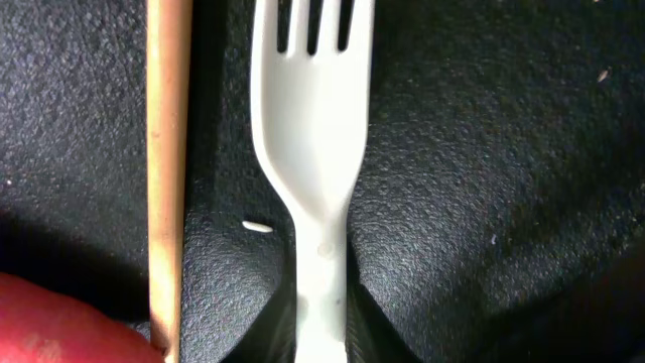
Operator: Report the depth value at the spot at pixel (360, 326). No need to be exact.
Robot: I'd estimate 3 inches.
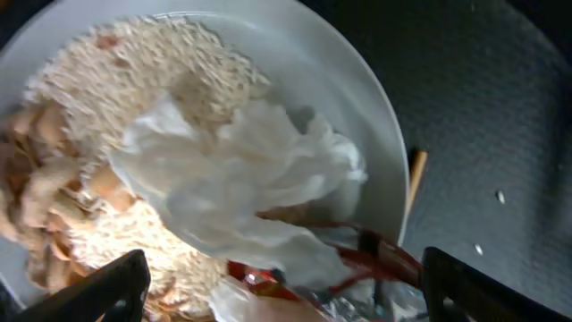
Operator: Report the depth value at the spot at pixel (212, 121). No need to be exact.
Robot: I'd estimate 5 inches.
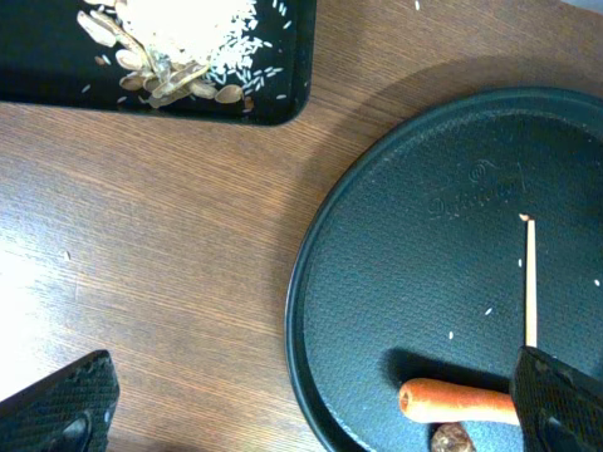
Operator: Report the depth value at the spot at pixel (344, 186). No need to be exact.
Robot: I'd estimate 12 inches.
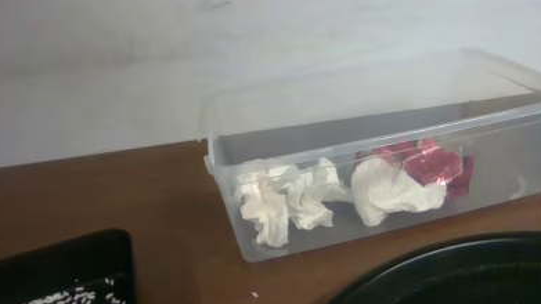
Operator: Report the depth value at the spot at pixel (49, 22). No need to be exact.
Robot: I'd estimate 23 inches.
